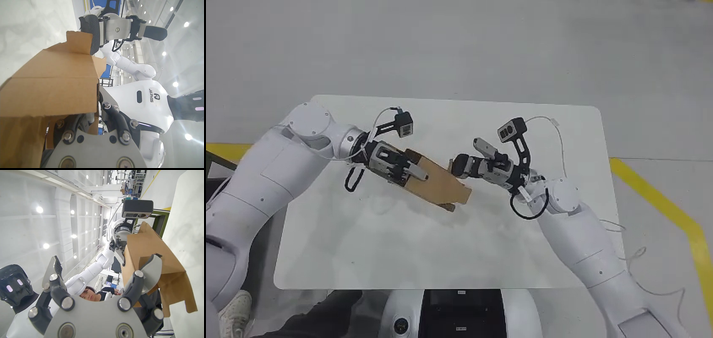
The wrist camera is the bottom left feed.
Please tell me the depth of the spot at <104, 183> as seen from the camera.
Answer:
~439.0 centimetres
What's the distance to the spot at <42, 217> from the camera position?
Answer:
~316.4 centimetres
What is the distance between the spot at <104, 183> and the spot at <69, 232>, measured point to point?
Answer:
~360.9 centimetres
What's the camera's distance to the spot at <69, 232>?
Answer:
~426.4 centimetres
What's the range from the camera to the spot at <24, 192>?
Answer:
~241.5 centimetres
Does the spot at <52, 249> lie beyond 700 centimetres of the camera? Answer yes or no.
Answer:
no
